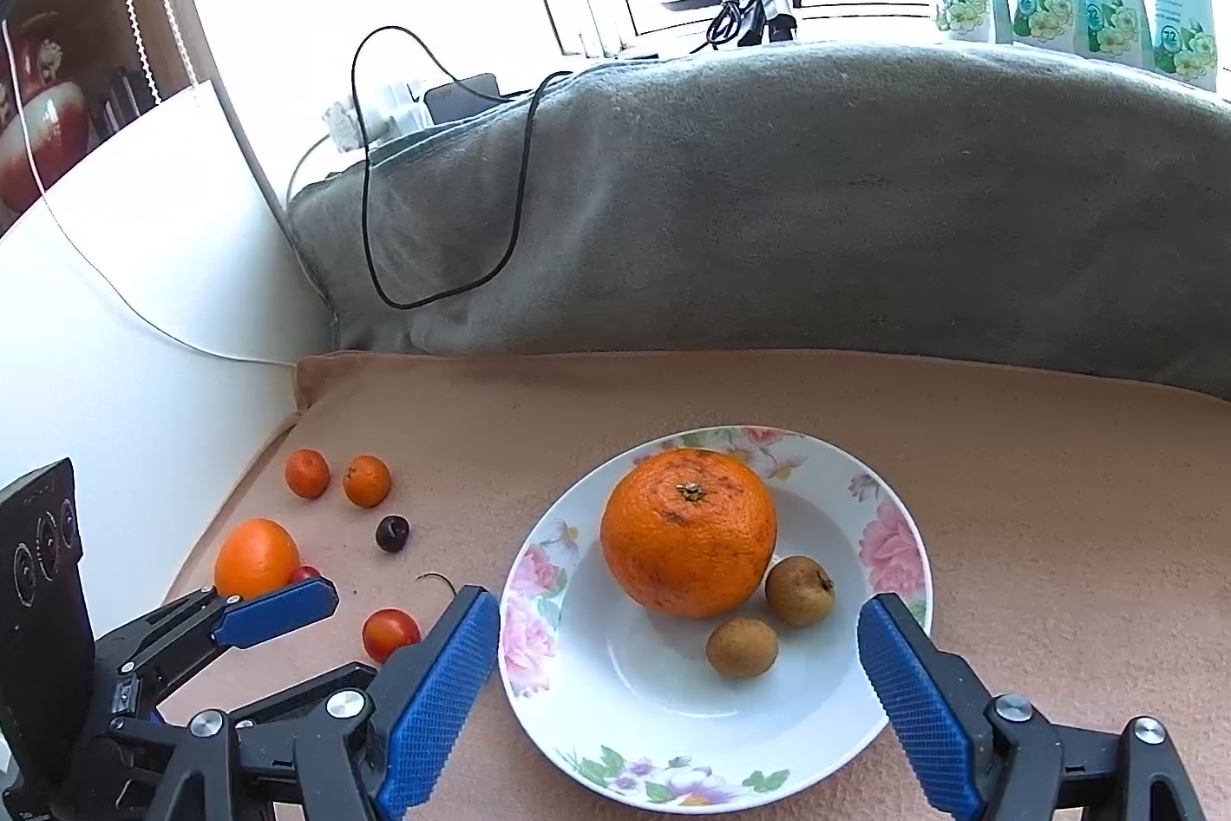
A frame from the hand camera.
What's the depth of the small cherry tomato at (389, 628) in this frame?
Answer: 23.8cm.
What's the depth of the floral plate in this frame?
Answer: 20.8cm.
What's the depth of the large orange at (687, 535) in this frame?
Answer: 19.6cm.
What's the depth of the grey blanket in this frame?
Answer: 19.5cm.
For my lab report, what is the width of the large orange at (687, 535)?
Answer: 6.9cm.
Work out how far the grey blanket at (1010, 206) is from the large orange at (687, 535).
Answer: 21.2cm.
